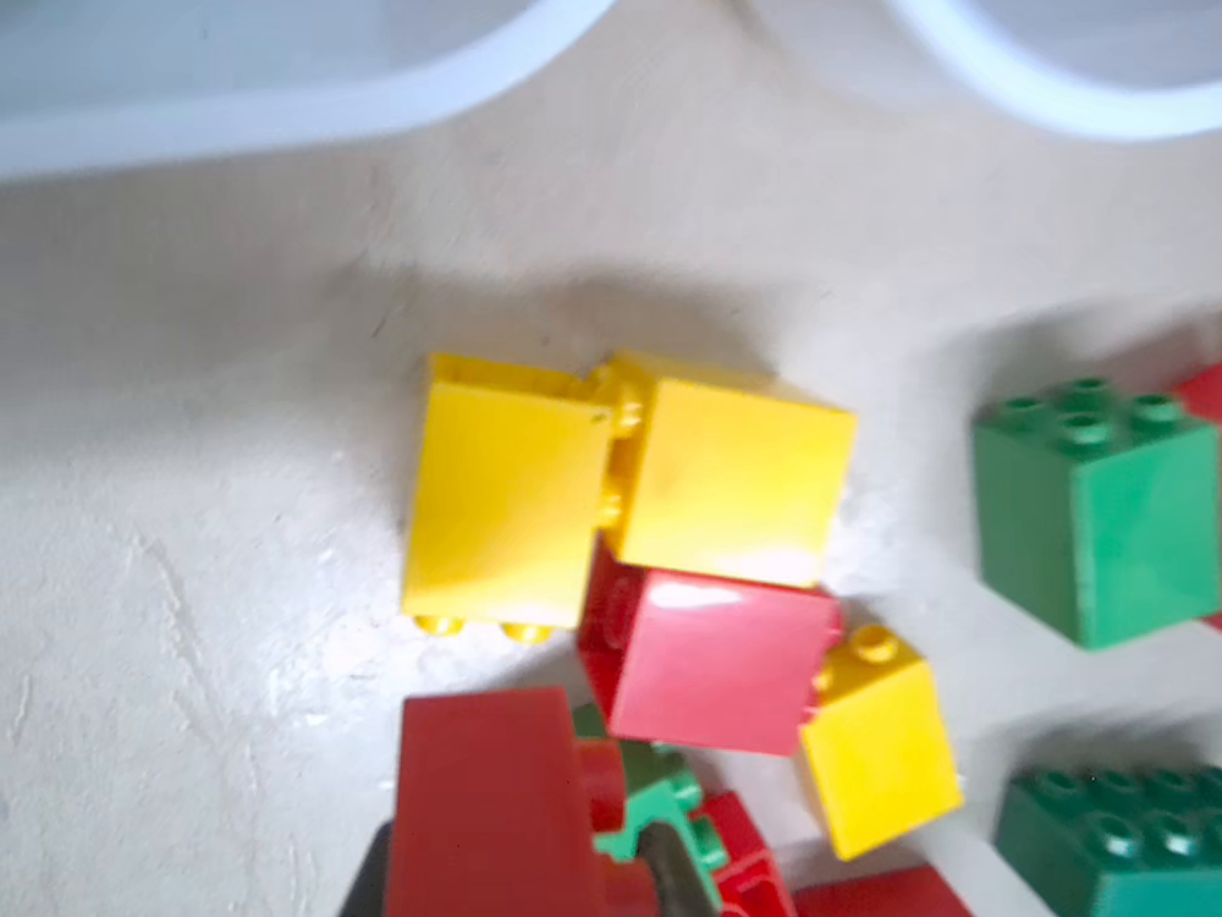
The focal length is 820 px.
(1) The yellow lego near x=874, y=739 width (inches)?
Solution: Around 1.3 in
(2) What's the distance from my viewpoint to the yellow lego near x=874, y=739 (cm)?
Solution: Around 18.4 cm
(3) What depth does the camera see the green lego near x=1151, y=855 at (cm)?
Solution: Around 18.7 cm
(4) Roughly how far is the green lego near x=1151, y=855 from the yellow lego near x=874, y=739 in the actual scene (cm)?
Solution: Around 7.0 cm
